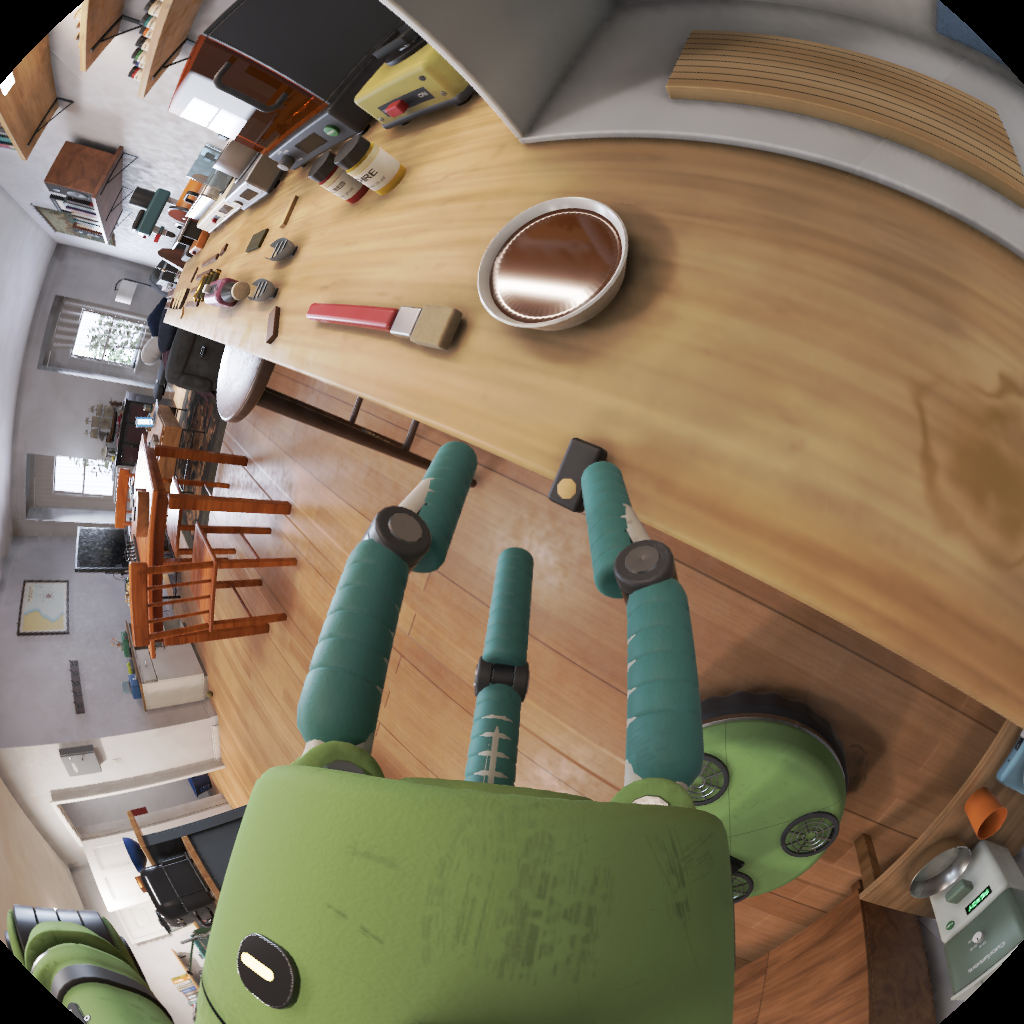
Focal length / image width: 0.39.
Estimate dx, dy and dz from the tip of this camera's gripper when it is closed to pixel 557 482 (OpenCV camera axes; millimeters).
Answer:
(14, -14, 19)

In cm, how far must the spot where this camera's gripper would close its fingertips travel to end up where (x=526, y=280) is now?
11.0

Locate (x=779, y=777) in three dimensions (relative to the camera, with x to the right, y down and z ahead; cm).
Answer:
(53.2, 52.8, 55.0)

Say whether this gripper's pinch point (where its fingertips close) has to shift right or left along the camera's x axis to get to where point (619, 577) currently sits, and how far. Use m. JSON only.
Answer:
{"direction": "right", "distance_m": 0.020}

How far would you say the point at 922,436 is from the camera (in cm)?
8.5

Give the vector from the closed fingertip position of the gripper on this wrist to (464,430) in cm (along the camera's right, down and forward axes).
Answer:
(-2.6, -4.1, 5.4)

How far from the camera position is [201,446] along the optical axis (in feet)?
9.51

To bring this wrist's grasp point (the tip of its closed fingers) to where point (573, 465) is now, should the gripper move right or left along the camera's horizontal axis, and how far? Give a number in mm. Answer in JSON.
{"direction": "right", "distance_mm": 19}

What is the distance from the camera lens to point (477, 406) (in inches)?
7.13

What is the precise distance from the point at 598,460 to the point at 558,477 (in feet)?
0.05

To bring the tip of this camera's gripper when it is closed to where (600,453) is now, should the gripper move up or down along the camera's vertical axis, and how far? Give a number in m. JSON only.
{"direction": "up", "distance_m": 0.025}

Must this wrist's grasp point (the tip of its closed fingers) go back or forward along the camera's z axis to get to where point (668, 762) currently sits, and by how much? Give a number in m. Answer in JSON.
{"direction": "back", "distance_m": 0.079}

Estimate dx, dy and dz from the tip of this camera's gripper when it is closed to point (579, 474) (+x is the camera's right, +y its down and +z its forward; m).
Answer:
(0.021, -0.017, 0.015)

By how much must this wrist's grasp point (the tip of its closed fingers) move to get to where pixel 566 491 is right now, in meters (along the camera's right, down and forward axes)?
(0.017, -0.011, 0.017)

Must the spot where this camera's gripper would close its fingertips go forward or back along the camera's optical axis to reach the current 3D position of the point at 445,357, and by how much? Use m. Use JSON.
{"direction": "forward", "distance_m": 0.064}

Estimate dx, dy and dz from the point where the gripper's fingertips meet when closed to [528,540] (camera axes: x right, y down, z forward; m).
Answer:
(0.043, 0.078, 1.010)

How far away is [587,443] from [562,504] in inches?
0.96

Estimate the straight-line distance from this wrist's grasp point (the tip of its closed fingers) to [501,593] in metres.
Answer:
0.03

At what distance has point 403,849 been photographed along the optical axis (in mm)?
26
